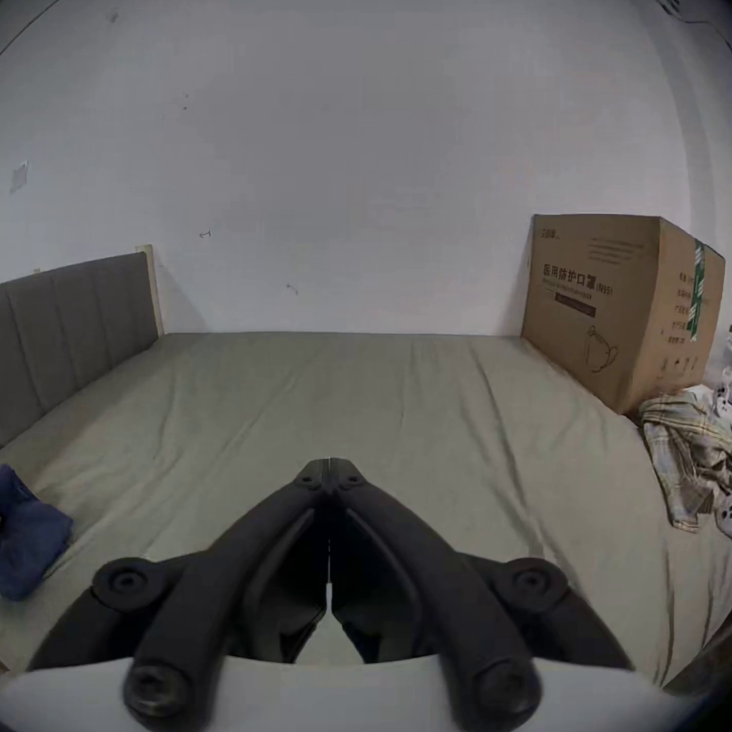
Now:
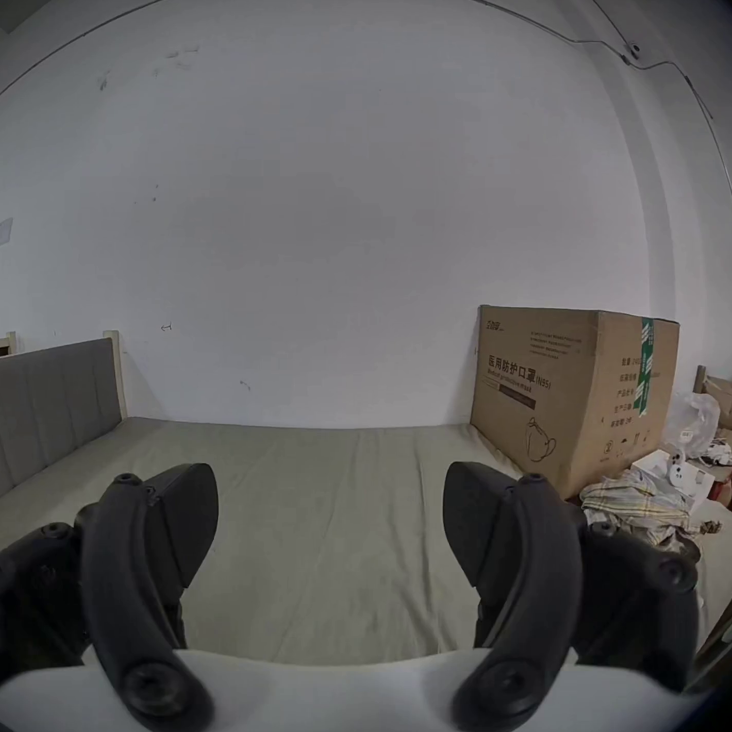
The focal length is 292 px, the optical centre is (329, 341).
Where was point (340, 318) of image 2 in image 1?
[393, 216]
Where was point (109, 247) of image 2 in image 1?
[137, 162]
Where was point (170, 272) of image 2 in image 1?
[207, 177]
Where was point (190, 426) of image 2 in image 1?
[233, 336]
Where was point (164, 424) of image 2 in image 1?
[205, 337]
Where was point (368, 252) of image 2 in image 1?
[421, 151]
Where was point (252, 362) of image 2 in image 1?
[299, 263]
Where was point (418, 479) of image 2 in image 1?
[482, 379]
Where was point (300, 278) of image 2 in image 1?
[349, 175]
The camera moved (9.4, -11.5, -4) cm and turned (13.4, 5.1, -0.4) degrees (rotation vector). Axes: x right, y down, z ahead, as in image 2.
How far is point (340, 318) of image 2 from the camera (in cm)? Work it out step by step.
Same point in image 1: (393, 216)
Lens distortion: too large to triangulate
Estimated depth ≈ 106.7 cm
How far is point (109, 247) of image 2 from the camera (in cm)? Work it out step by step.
Same point in image 1: (137, 162)
Lens distortion: too large to triangulate
Estimated depth ≈ 100.4 cm
